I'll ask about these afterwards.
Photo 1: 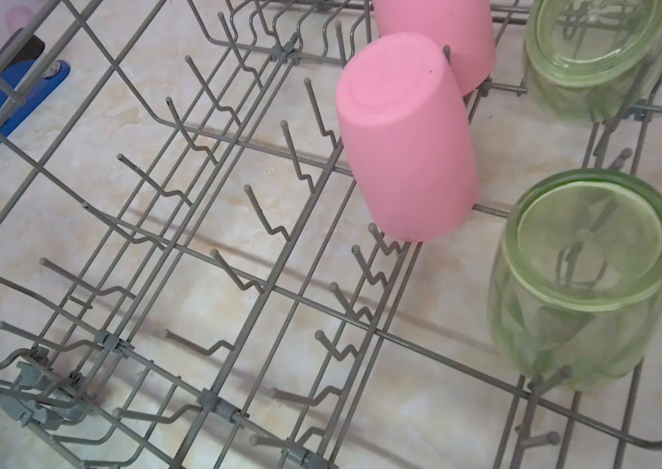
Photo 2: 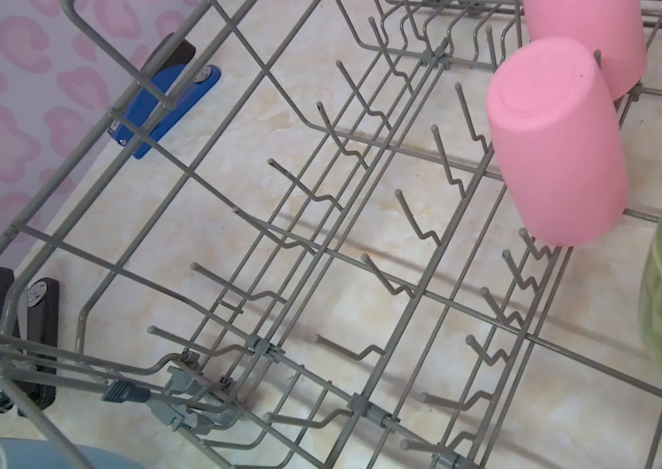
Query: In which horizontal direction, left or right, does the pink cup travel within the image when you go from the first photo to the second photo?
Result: right
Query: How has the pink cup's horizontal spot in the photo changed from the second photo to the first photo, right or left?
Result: left
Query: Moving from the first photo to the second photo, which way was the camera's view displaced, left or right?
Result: left
